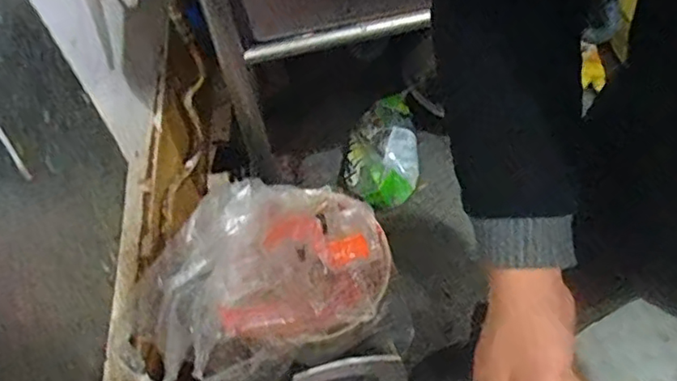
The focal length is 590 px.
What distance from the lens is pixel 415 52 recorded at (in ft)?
5.115

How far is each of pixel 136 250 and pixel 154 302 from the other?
0.379ft

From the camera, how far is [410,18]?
1.011m

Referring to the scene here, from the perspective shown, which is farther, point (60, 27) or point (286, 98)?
point (286, 98)

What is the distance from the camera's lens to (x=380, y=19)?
998 mm

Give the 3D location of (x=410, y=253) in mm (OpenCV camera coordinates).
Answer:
(171, 148, 1401)

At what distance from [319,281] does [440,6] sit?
641 mm

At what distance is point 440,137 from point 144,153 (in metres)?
0.774

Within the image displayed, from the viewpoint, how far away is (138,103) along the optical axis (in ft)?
3.838

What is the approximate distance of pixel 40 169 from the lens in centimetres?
74.1

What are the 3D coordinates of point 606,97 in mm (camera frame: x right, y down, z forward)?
(220, -77, 486)

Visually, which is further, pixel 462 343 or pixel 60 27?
pixel 462 343

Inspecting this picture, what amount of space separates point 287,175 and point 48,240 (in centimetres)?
86.6

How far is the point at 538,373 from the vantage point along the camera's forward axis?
0.390m

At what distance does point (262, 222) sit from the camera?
3.386 ft

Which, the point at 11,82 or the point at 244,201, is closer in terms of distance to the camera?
the point at 11,82

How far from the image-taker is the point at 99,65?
1016 mm

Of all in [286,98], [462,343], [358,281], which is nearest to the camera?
[358,281]

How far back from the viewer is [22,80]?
0.709 m

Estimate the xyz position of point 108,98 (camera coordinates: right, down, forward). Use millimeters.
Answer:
(-416, -168, 1076)

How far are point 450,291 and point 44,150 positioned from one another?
92.4 cm

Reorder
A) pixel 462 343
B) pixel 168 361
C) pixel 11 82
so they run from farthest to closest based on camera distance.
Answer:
pixel 462 343 → pixel 168 361 → pixel 11 82

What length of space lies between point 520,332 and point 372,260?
2.002 ft
